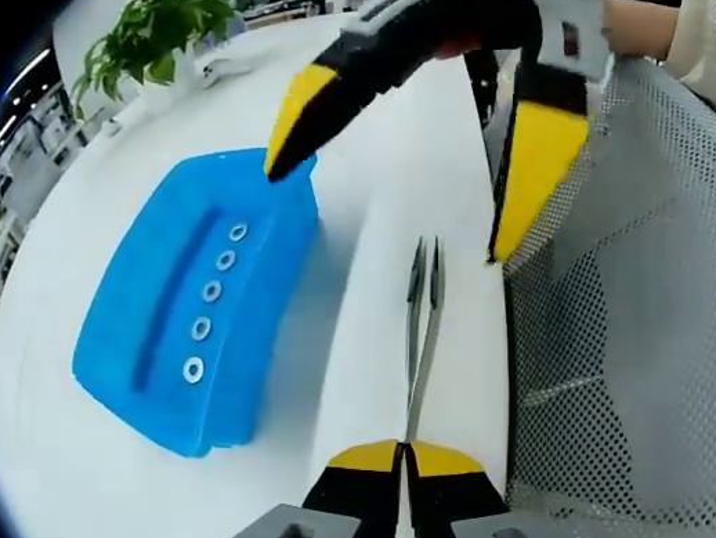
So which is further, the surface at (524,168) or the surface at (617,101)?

The surface at (617,101)

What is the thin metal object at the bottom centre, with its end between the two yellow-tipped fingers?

A pair of tweezers

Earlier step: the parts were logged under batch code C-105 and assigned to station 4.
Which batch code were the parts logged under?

C-105

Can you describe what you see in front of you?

A white table holds a blue tray with five small metal rings in a row, and a pair of metal tweezers is at my fingertips beside it. Another yellow and black gripper reaches in from the top, and a green plant stands at the upper left. Grey mesh material hangs beside the table on the right.

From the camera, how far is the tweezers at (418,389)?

Approx. 13.2 cm

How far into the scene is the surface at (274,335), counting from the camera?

Approx. 15.2 cm

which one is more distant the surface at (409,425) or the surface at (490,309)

The surface at (490,309)

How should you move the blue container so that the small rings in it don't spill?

Keep it level and move slowly.

